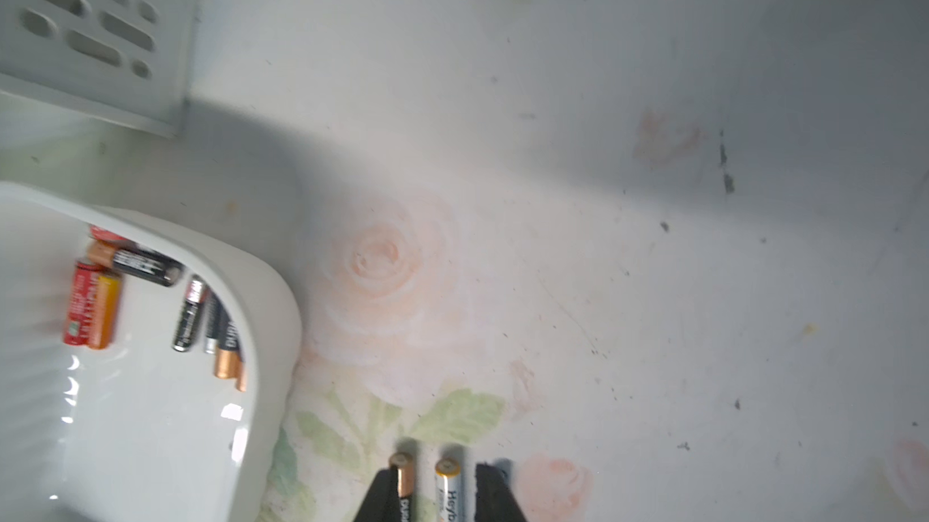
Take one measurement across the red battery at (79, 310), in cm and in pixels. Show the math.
Actual size ≈ 4.9 cm
Edge pixels: (72, 345), (90, 262)
Size in the image = √((90 - 72)² + (345 - 262)²) = 85 px
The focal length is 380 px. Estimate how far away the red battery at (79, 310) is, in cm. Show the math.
Depth = focal length × actual size / size in the image = 380 × 4.9 / 85 = 21.9 cm
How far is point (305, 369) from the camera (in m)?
0.222
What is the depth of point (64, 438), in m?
0.245
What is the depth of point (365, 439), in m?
0.221
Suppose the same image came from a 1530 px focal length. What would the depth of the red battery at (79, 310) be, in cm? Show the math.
Depth = focal length × actual size / size in the image = 1530 × 4.9 / 85 = 88.2 cm
